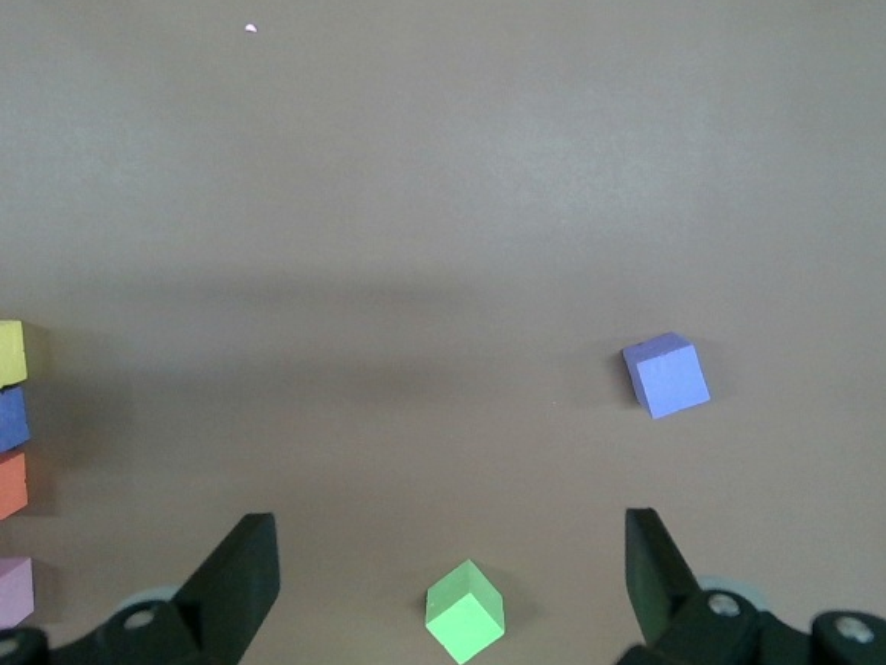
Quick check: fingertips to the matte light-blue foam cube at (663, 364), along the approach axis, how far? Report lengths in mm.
396
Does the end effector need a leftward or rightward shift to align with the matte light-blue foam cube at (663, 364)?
right
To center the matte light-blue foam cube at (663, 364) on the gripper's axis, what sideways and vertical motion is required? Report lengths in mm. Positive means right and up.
[178, -46]
